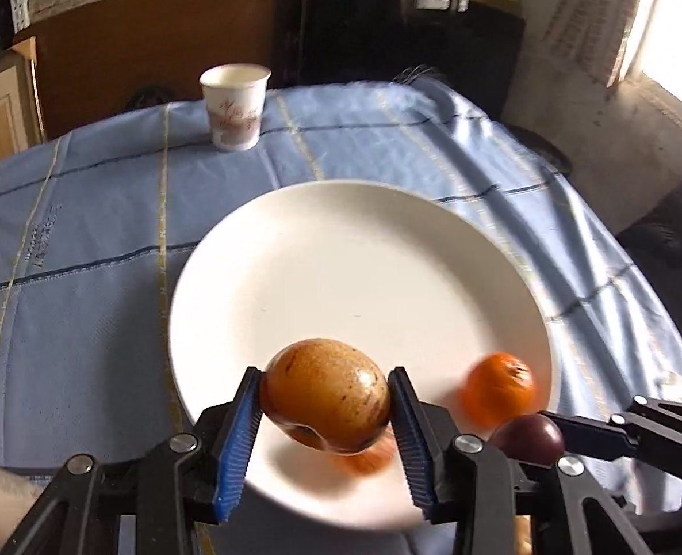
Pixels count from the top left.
distance from camera to the brown fruit at (326, 397) (mm) ... 96
the plate at (363, 232) z-depth (mm) ... 291
distance from camera to the spot at (561, 294) (mm) ... 294
the plate at (363, 232) to the spot at (322, 66) straight line (mm) ... 976
